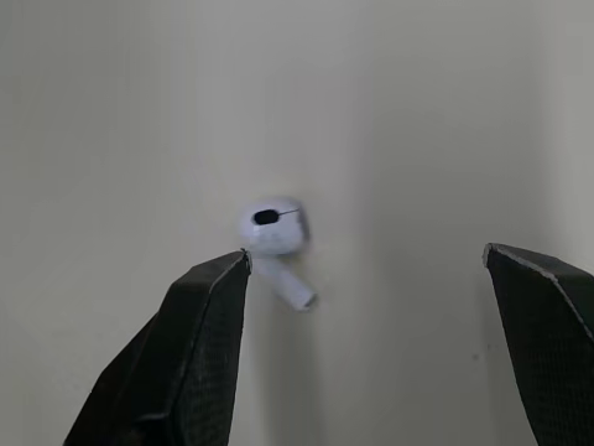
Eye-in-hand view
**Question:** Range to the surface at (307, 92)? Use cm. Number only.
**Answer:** 11.9

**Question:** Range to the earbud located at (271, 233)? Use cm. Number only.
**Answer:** 11.5

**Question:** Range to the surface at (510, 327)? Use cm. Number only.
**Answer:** 9.0

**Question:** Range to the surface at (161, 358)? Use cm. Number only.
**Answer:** 6.6

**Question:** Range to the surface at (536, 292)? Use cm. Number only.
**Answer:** 7.7

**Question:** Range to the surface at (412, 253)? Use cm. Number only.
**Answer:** 11.8

